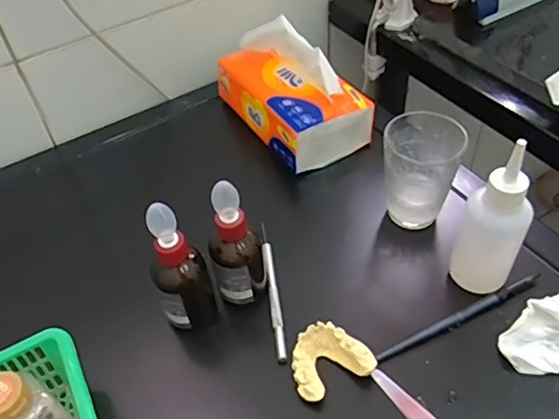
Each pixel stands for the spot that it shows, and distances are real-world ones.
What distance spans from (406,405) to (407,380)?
17.7 centimetres

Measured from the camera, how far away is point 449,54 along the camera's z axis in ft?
2.02

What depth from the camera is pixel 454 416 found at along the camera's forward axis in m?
0.40

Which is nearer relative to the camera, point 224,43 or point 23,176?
point 23,176

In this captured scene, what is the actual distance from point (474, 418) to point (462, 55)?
0.39 m

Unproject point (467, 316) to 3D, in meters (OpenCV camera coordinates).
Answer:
(0.152, 0.086, 0.439)

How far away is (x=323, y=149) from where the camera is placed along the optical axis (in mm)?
561

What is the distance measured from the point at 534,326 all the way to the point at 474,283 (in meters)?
0.06

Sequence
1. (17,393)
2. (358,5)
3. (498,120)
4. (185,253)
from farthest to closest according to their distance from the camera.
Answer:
(358,5) → (498,120) → (185,253) → (17,393)

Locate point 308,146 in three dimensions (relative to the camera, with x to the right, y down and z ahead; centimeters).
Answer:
(2.9, -6.4, 54.2)

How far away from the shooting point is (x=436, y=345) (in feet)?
1.40

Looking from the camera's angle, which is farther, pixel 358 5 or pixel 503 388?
pixel 358 5

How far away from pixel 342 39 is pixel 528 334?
1.583 ft

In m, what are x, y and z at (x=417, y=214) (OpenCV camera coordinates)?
(0.125, 0.004, 0.490)

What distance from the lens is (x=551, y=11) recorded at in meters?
0.67

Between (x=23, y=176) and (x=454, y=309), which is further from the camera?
(x=23, y=176)

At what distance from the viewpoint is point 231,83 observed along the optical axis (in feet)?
2.03

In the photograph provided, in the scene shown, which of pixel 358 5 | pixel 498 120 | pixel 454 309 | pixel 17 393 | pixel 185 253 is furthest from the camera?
pixel 358 5

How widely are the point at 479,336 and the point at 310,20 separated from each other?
0.50 m

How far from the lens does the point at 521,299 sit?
0.45 metres

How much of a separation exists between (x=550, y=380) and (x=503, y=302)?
0.07 m

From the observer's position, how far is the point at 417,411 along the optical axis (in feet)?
0.80

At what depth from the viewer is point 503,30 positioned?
64.8 cm
